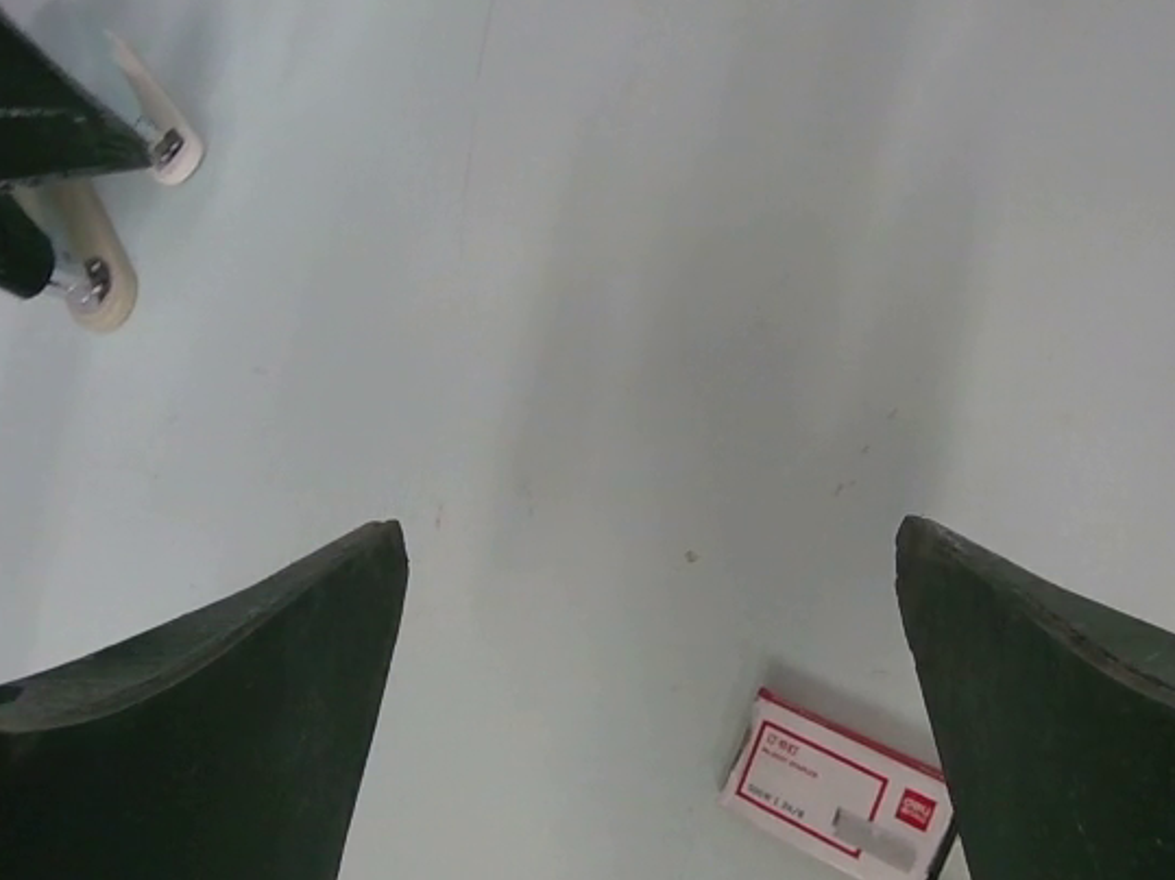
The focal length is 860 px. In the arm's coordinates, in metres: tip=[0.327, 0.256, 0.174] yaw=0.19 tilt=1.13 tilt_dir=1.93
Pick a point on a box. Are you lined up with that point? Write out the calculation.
Box: at (849, 800)
Going straight down, the gripper lands at: (801, 578)
Error right in the image ~ 0.013 m
Error up in the image ~ -0.071 m
Image right, in the arm's axes = (cos(yaw), sin(yaw)) = (cos(0.19), sin(0.19)) = (0.982, 0.189)
Image up, in the arm's axes = (-sin(yaw), cos(yaw)) = (-0.189, 0.982)
Move = error right * image right + error up * image up = 0.013 * (0.982, 0.189) + (-0.071) * (-0.189, 0.982) = (0.026, -0.067) m
Goal = tip + move = (0.327, 0.256) + (0.026, -0.067) = (0.353, 0.189) m
Distance to move = sqrt(0.026**2 + (-0.067)**2) = 0.072 m
Lined up (within 0.02 m)? 0.072 >= 0.02, so no
